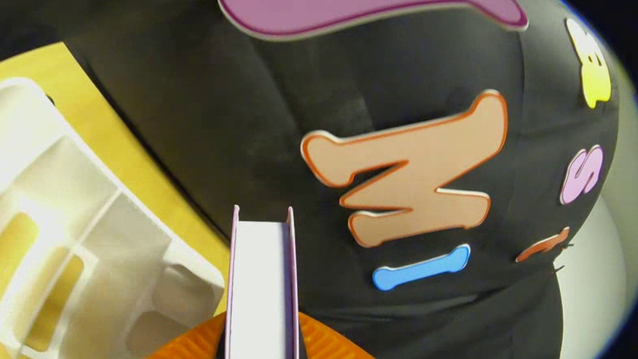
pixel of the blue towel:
No blue towel in this image.
farther one between pixel (194, 194) and pixel (409, 55):
Pixel (194, 194).
